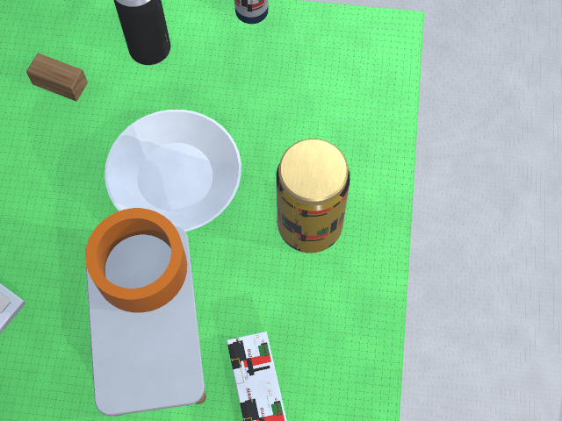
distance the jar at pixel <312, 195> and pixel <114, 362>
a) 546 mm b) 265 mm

b) 265 mm

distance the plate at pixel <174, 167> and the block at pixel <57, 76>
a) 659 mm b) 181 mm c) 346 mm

b) 181 mm

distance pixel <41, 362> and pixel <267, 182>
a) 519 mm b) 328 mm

b) 328 mm

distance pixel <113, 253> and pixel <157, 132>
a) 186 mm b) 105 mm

a) 186 mm

